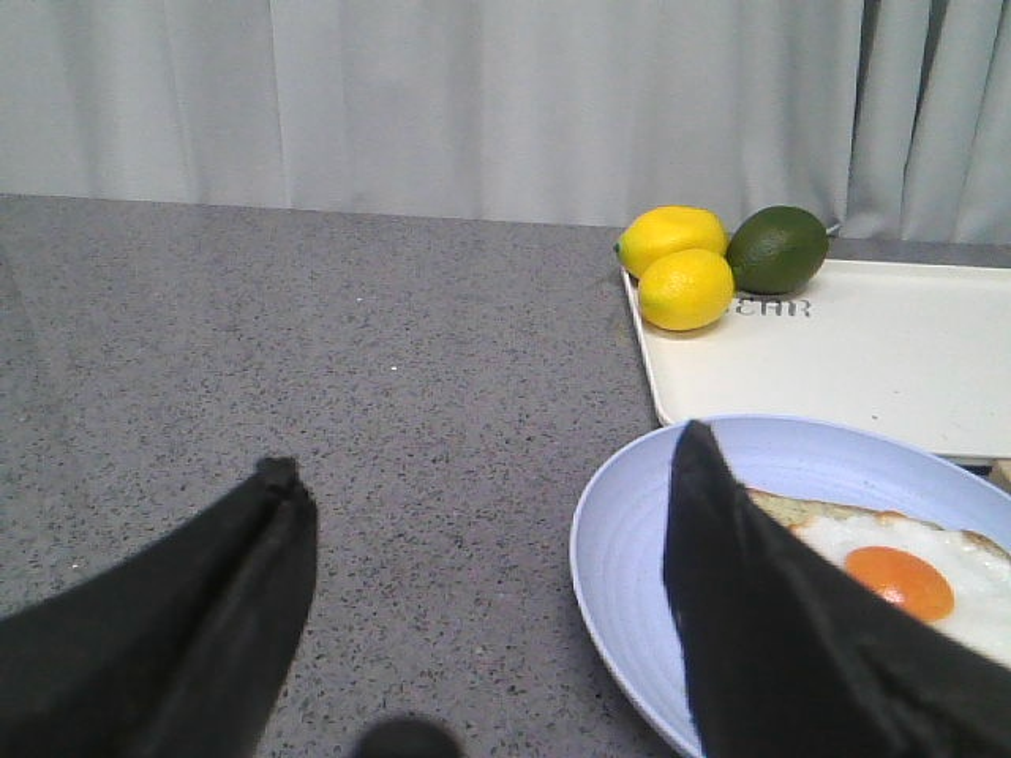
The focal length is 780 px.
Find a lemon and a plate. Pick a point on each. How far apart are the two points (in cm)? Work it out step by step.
Lemon: pixel (665, 229), depth ~ 57.4 cm
Plate: pixel (795, 457), depth ~ 40.9 cm
Difference in the image plane ~ 14.8 cm
Depth difference = 57.4 - 40.9 = 16.5 cm
Total distance = sqrt(difference in the image plane**2 + depth difference**2) = sqrt(14.8**2 + 16.5**2) = 22.2 cm
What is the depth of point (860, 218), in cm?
72.9
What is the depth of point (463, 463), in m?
0.421
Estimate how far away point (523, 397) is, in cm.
47.9
